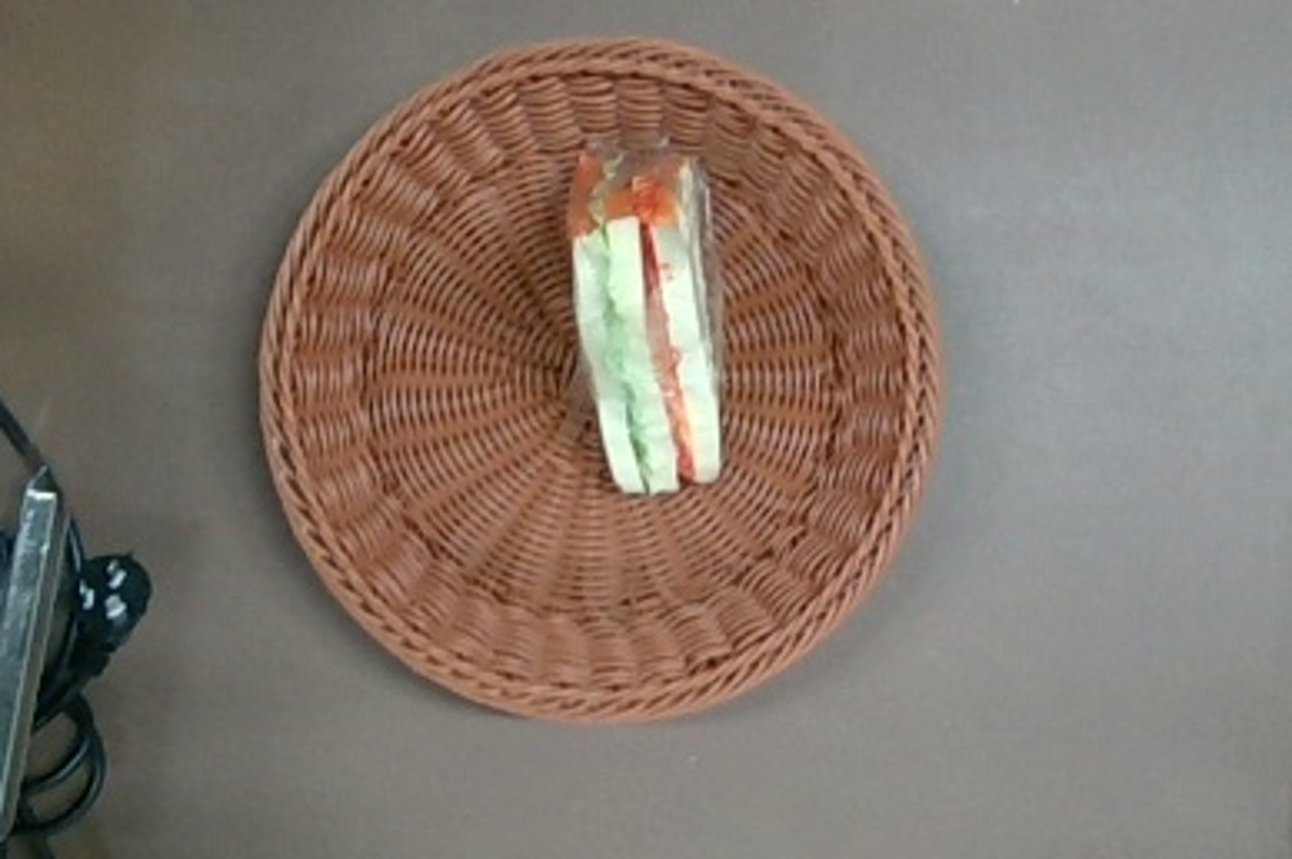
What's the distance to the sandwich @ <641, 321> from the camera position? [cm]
The camera is 49.7 centimetres from the sandwich @ <641, 321>.
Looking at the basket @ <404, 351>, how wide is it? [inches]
It's about 11.4 inches across.
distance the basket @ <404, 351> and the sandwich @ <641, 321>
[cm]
The distance is about 13.9 centimetres.
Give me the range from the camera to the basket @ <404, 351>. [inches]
It's 23.2 inches away.
